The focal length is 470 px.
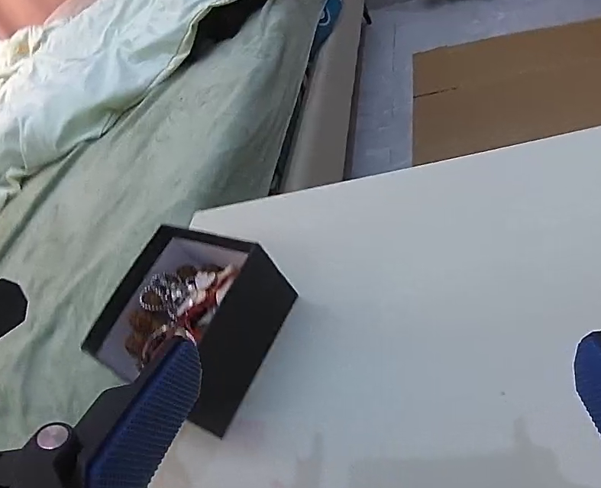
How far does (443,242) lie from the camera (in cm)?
30.6

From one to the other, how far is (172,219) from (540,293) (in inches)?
14.17

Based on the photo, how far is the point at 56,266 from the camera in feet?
1.725

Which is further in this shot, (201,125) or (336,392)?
(201,125)

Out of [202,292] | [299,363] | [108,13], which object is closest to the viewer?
[299,363]

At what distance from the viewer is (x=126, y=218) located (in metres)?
0.519

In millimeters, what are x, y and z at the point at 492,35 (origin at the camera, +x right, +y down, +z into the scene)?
(566, -631, 1231)

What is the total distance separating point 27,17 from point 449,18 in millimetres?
1954

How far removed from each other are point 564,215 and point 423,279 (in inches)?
4.06

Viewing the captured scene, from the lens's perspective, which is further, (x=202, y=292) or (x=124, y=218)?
(x=124, y=218)

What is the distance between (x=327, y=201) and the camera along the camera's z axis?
384 millimetres

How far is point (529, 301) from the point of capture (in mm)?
250

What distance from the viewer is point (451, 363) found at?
251mm

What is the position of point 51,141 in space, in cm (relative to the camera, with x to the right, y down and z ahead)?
(-45.4, -16.9, 74.5)

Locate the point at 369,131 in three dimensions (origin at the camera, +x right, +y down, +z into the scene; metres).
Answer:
(0.176, -0.293, 1.192)

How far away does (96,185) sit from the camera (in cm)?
62.4

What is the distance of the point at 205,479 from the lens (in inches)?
10.68

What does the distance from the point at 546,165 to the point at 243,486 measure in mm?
300

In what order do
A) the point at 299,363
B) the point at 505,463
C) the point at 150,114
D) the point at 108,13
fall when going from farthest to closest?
the point at 108,13 > the point at 150,114 > the point at 299,363 > the point at 505,463

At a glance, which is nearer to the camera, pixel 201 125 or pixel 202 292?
pixel 202 292

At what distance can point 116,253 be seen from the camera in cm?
47.9

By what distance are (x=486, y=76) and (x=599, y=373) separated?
1218 millimetres

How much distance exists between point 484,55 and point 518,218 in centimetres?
110.4
